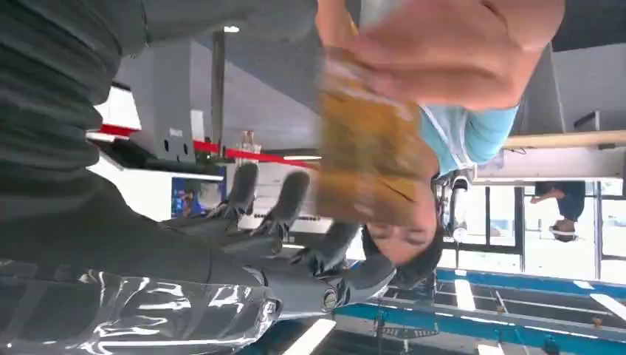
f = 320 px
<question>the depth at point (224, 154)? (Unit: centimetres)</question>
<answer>That's 198.9 centimetres.</answer>
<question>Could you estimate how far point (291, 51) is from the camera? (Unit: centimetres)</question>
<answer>Close to 247.1 centimetres.</answer>
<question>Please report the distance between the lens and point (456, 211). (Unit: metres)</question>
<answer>About 1.863 metres.</answer>
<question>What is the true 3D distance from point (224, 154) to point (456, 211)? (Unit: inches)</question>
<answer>approx 56.6 inches</answer>
